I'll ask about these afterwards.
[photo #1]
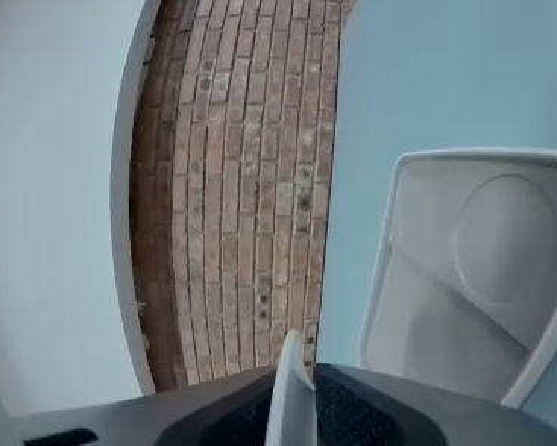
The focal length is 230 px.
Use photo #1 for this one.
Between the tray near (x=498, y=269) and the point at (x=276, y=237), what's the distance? About 726 mm.
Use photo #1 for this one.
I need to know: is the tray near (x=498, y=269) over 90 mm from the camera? yep
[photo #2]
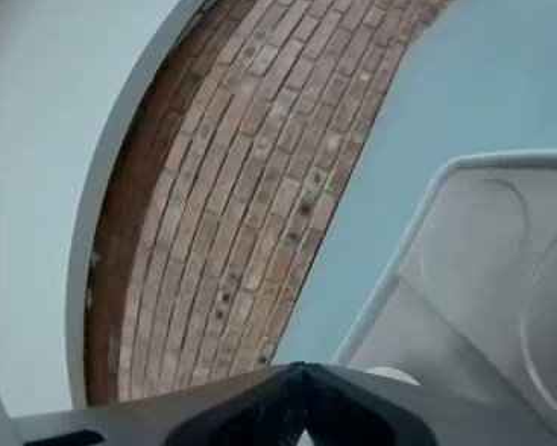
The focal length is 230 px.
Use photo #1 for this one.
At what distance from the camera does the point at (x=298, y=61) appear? 789 mm, roughly.
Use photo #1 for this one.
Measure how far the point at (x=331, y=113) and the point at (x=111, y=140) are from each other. 747 mm or so.
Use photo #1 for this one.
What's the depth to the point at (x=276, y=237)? Approximately 826 mm.
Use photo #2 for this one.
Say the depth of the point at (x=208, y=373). About 743 mm from the camera.
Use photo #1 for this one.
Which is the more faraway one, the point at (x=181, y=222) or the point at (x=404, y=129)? The point at (x=181, y=222), it's more distant.
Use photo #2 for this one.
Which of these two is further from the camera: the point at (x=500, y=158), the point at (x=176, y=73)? Probably the point at (x=176, y=73).
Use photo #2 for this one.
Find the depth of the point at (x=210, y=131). I'd estimate 727 mm.
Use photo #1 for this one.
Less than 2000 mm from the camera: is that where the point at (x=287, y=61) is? yep
